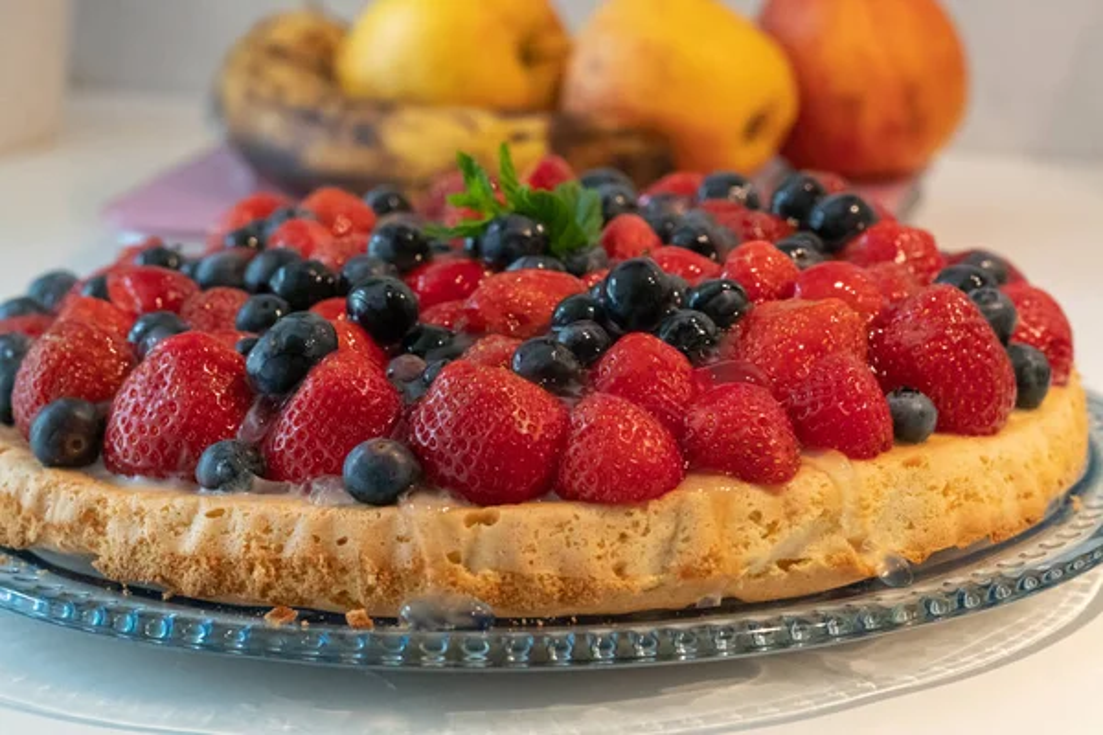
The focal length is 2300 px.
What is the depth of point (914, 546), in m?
0.544
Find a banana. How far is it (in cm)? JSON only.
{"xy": [383, 135], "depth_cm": 82.3}
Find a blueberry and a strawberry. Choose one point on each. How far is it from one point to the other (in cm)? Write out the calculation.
Blueberry: pixel (289, 353), depth ≈ 54.2 cm
Strawberry: pixel (488, 434), depth ≈ 51.7 cm
Gap in the image plane ≈ 5.1 cm
Depth gap = 54.2 - 51.7 = 2.5 cm
Distance = √(gap in the image plane² + depth gap²) = √(5.1² + 2.5²) = 5.7 cm
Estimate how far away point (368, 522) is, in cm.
51.8
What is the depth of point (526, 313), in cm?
57.3
